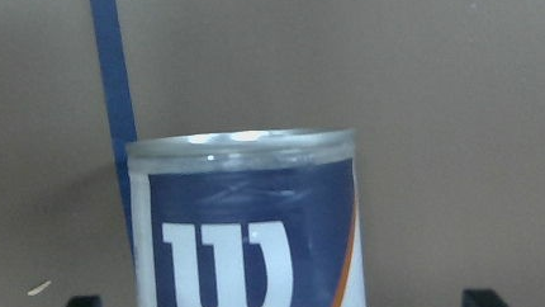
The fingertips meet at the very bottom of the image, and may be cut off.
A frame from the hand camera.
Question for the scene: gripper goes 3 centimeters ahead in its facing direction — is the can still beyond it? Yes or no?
Yes.

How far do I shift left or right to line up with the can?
0.7 centimeters right.

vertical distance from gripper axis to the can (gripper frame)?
0.7 centimeters up.

